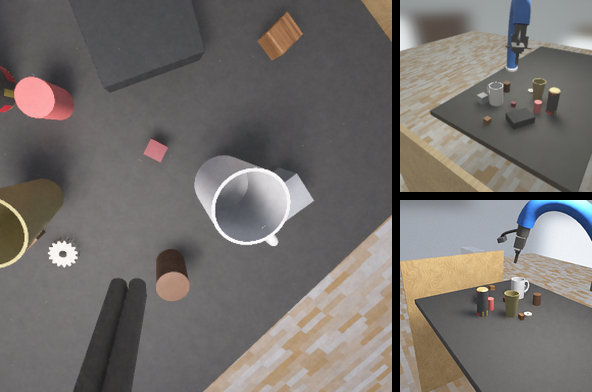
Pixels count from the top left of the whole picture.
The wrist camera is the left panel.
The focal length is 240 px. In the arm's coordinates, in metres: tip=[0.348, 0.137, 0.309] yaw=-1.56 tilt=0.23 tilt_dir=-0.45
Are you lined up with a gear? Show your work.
Gear: pixel (64, 256)
Spot straight below the gripper: (147, 182)
Offset right in the picture ≈ -0.118 m
Offset up in the picture ≈ -0.102 m
Picture right, in the arm's axes = (cos(yaw), sin(yaw)) = (cos(-1.56), sin(-1.56)) = (0.011, -1.000)
Picture up, in the arm's axes = (-sin(yaw), cos(yaw)) = (1.000, 0.011)
Move = offset right * picture right + offset up * picture up = -0.118 * (0.011, -1.000) + (-0.102) * (1.000, 0.011) = (-0.103, 0.117) m
New position = tip + move = (0.348, 0.137) + (-0.103, 0.117) = (0.245, 0.254) m
Length of the move = sqrt((-0.103)^2 + 0.117^2) = 0.156 m
Lined up (within 0.02 m)? 0.156 >= 0.02, so no
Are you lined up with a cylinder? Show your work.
Cylinder: pixel (171, 275)
Spot straight below the gripper: (147, 182)
Offset right in the picture ≈ 0.029 m
Offset up in the picture ≈ -0.107 m
Picture right, in the arm's axes = (cos(yaw), sin(yaw)) = (cos(-1.56), sin(-1.56)) = (0.011, -1.000)
Picture up, in the arm's axes = (-sin(yaw), cos(yaw)) = (1.000, 0.011)
Move = offset right * picture right + offset up * picture up = 0.029 * (0.011, -1.000) + (-0.107) * (1.000, 0.011) = (-0.107, -0.030) m
New position = tip + move = (0.348, 0.137) + (-0.107, -0.030) = (0.241, 0.107) m
Length of the move = sqrt((-0.107)^2 + (-0.030)^2) = 0.111 m
Lined up (within 0.02 m)? 0.111 >= 0.02, so no
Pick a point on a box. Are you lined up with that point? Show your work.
Box: pixel (138, 38)
Spot straight below the gripper: (147, 182)
Offset right in the picture ≈ -0.003 m
Offset up in the picture ≈ 0.157 m
Picture right, in the arm's axes = (cos(yaw), sin(yaw)) = (cos(-1.56), sin(-1.56)) = (0.011, -1.000)
Picture up, in the arm's axes = (-sin(yaw), cos(yaw)) = (1.000, 0.011)
Move = offset right * picture right + offset up * picture up = -0.003 * (0.011, -1.000) + 0.157 * (1.000, 0.011) = (0.157, 0.005) m
New position = tip + move = (0.348, 0.137) + (0.157, 0.005) = (0.505, 0.142) m
Length of the move = sqrt(0.157^2 + 0.005^2) = 0.157 m
Lined up (within 0.02 m)? 0.157 >= 0.02, so no
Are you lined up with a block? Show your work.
Block: pixel (155, 150)
Spot straight below the gripper: (147, 182)
Offset right in the picture ≈ 0.011 m
Offset up in the picture ≈ 0.044 m
Picture right, in the arm's axes = (cos(yaw), sin(yaw)) = (cos(-1.56), sin(-1.56)) = (0.011, -1.000)
Picture up, in the arm's axes = (-sin(yaw), cos(yaw)) = (1.000, 0.011)
Move = offset right * picture right + offset up * picture up = 0.011 * (0.011, -1.000) + 0.044 * (1.000, 0.011) = (0.044, -0.011) m
New position = tip + move = (0.348, 0.137) + (0.044, -0.011) = (0.392, 0.126) m
Length of the move = sqrt(0.044^2 + (-0.011)^2) = 0.045 m
Lined up (within 0.02 m)? 0.045 >= 0.02, so no
